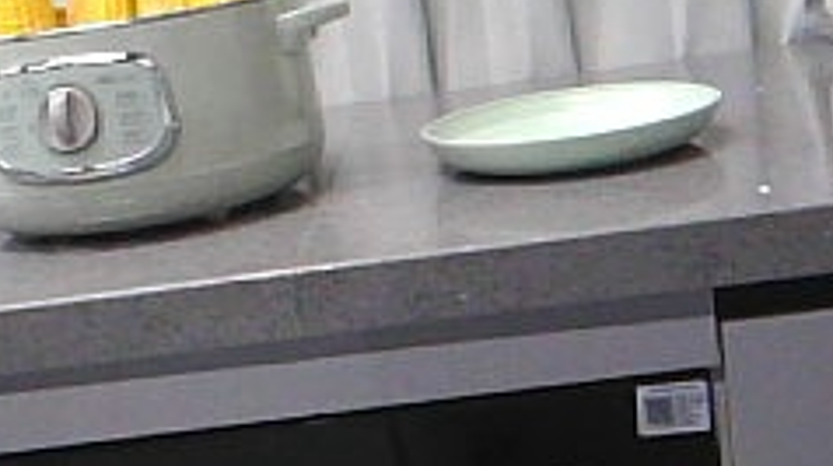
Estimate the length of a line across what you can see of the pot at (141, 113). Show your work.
Actual size ≈ 12.2 cm
Edge pixels: (127, 24), (158, 221)
Size in the image = √((158 - 127)² + (221 - 24)²) = 199 px
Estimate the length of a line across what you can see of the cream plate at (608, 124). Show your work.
Actual size ≈ 18.2 cm
Edge pixels: (430, 148), (715, 110)
Size in the image = √((715 - 430)² + (148 - 110)²) = 288 px
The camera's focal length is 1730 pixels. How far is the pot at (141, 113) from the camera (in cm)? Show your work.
Depth = focal length · actual size / size in the image = 1730 · 12.2 / 199 = 106.1 cm
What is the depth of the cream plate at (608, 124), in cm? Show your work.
Depth = focal length · actual size / size in the image = 1730 · 18.2 / 288 = 109.3 cm
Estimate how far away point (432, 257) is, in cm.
94.5
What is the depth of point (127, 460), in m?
1.004
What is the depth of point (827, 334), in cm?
95.5
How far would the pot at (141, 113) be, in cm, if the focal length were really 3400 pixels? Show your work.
Depth = focal length · actual size / size in the image = 3400 · 12.2 / 199 = 208.4 cm
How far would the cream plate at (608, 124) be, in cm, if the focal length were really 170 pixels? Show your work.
Depth = focal length · actual size / size in the image = 170 · 18.2 / 288 = 10.7 cm
